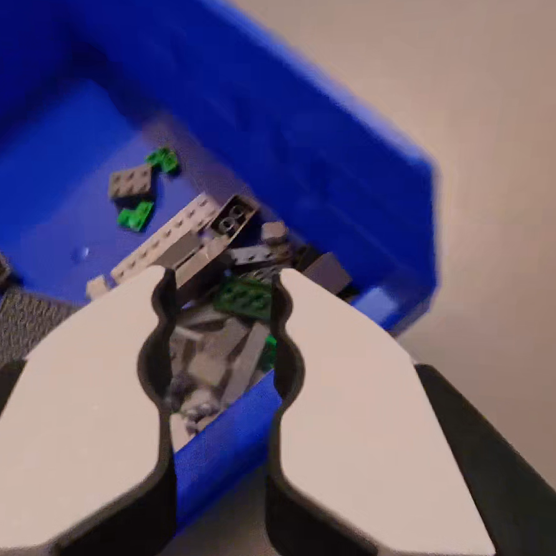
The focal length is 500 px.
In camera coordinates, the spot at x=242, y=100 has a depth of 20.2 cm.
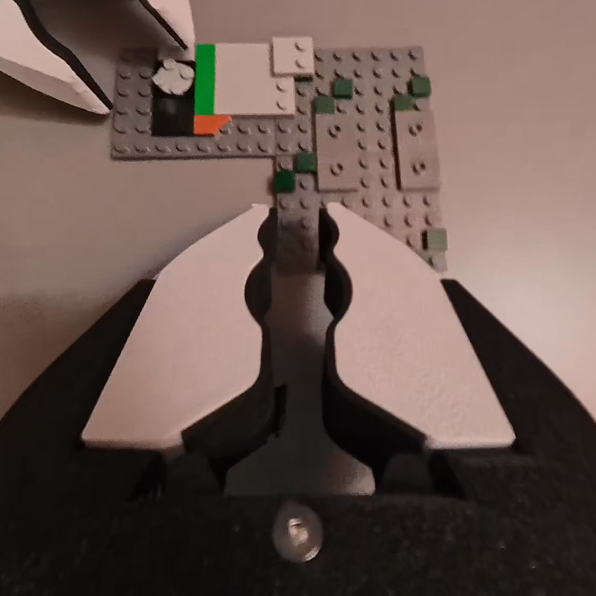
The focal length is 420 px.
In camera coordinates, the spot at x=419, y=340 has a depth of 8.2 cm.
